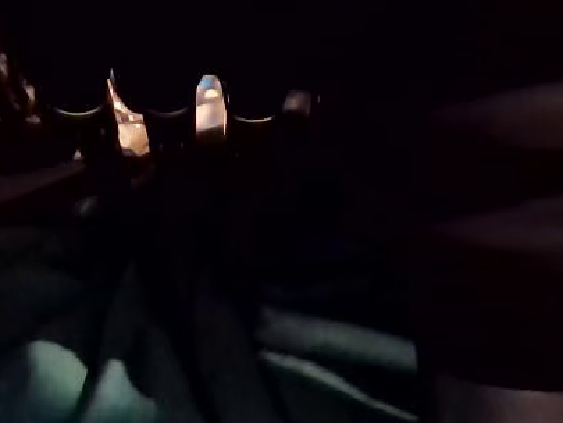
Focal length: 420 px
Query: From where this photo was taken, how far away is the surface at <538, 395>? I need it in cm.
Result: 6.4cm.
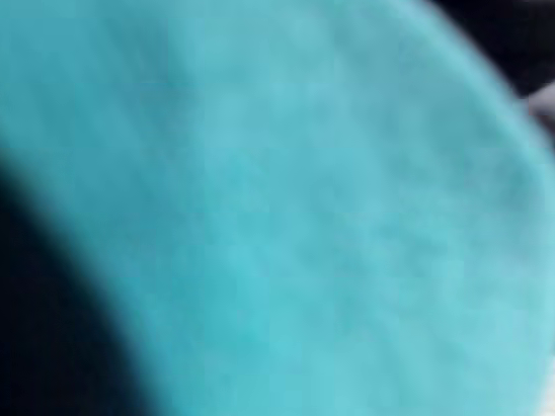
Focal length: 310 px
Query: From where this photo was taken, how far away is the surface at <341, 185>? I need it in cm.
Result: 10.5cm.
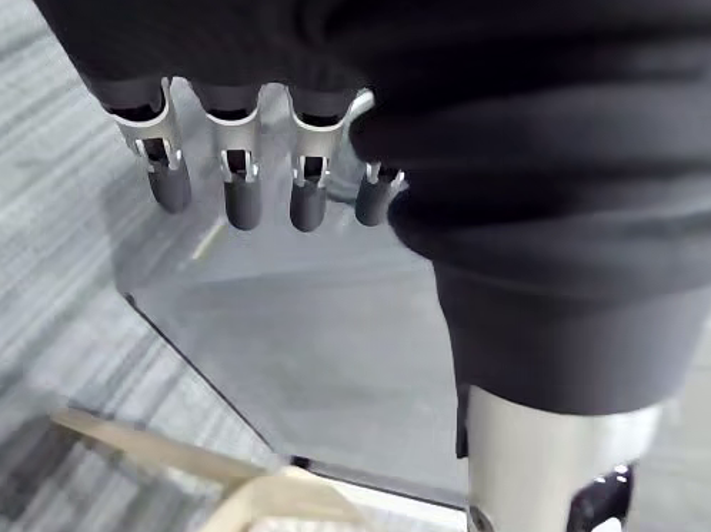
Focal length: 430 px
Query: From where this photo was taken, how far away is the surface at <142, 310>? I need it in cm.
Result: 67.1cm.
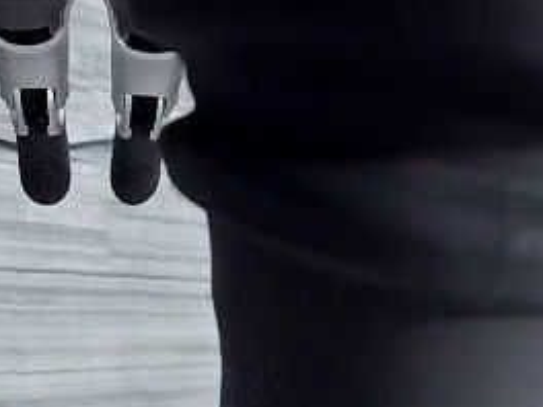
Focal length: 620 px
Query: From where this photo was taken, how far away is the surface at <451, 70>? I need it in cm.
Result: 5.0cm.
